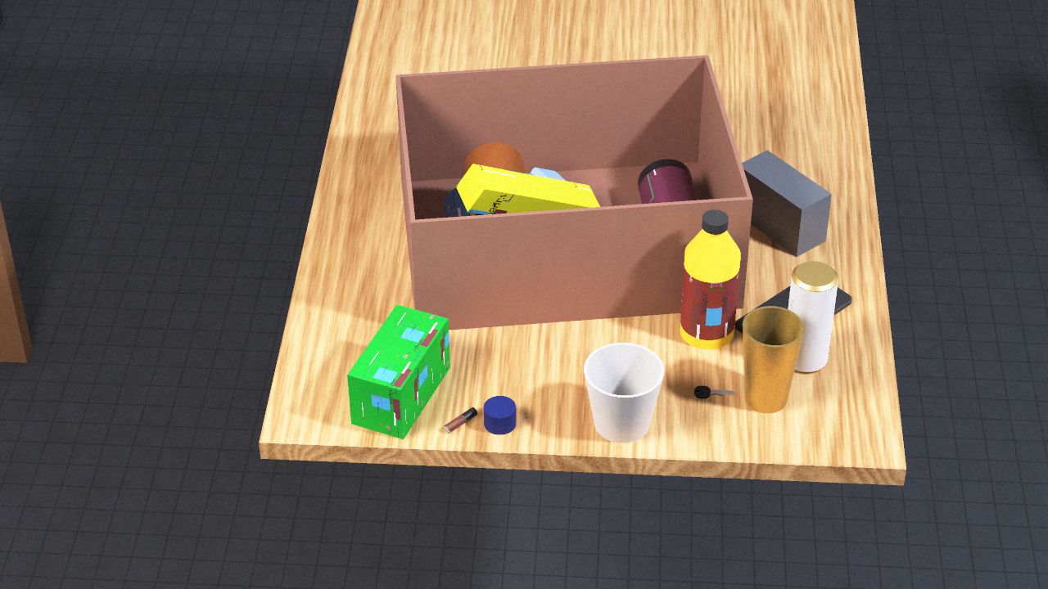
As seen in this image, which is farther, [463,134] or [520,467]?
[463,134]

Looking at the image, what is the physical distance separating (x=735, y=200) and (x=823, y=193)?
0.205 meters

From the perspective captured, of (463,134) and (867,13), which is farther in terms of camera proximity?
(867,13)

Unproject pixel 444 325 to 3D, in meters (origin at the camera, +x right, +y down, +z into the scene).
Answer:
(-0.091, 0.036, 2.356)

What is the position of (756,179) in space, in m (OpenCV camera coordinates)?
(0.293, -0.145, 2.564)

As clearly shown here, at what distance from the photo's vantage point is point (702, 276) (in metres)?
2.364

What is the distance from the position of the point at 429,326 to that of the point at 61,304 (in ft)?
5.599

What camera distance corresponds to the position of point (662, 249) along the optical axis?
241.6 cm

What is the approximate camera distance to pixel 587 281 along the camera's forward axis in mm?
2435

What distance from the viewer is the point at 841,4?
3004 millimetres

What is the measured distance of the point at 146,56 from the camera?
450.2 centimetres

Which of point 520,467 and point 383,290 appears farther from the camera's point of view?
point 383,290

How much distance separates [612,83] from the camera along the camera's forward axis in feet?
8.570

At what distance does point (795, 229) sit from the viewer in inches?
100.08

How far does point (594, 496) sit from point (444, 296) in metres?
1.137

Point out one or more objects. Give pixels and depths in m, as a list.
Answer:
- cup (770, 356): 2.281 m
- bottle (710, 285): 2.369 m

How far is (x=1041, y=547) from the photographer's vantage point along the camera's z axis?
11.144 feet

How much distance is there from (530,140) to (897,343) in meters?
1.348
